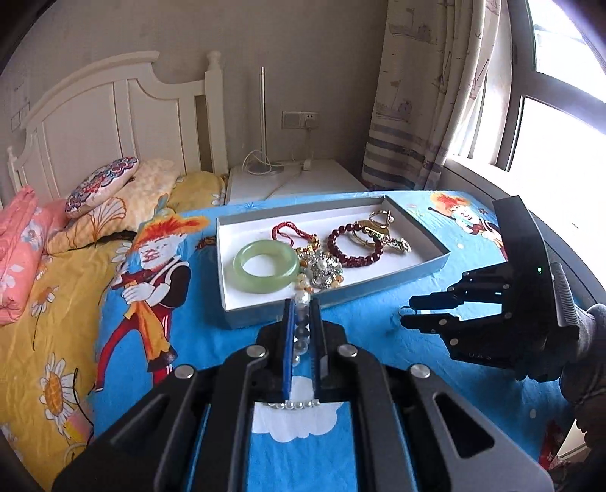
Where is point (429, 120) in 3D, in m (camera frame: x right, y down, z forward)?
(0.454, -0.460, 0.654)

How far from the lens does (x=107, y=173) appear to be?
59.4 cm

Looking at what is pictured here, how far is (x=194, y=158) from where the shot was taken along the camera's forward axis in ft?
3.007

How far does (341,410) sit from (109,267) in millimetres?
669

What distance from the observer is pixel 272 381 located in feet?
0.201

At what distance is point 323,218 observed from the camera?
1.224 feet

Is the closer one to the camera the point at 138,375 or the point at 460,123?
the point at 138,375

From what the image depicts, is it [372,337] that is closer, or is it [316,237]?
[372,337]

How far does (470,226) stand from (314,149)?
2.790 feet

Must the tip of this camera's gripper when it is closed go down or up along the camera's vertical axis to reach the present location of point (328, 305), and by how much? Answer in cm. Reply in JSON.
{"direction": "down", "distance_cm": 2.4}

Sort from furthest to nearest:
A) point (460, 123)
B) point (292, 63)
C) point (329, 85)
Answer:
point (329, 85)
point (292, 63)
point (460, 123)

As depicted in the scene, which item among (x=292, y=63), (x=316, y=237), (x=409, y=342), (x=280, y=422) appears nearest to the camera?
(x=280, y=422)

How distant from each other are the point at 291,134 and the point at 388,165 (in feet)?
1.534

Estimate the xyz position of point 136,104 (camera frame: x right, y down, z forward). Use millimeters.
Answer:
(-719, -626, 671)

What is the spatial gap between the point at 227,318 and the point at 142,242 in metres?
0.237

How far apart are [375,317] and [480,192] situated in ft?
1.878

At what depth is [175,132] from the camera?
0.817 metres

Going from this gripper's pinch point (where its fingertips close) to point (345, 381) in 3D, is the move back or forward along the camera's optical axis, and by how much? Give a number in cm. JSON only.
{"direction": "back", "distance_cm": 6.8}

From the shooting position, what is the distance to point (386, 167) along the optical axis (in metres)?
0.831

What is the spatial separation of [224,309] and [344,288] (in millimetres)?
116

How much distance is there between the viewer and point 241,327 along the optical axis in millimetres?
216

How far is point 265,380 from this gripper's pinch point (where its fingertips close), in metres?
0.070

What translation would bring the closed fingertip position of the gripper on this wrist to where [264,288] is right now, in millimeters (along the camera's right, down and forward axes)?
(-40, 8, 116)

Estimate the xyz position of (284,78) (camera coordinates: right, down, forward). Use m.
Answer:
(-0.079, -0.744, 0.823)

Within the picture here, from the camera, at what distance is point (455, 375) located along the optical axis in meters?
0.172

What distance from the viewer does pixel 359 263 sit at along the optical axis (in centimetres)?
28.4

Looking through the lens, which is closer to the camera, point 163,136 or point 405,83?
point 405,83
